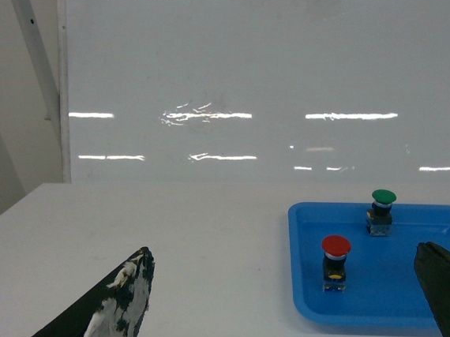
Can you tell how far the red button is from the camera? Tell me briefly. That's 41.3 centimeters.
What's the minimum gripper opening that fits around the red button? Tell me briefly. About 3.5 centimeters across.
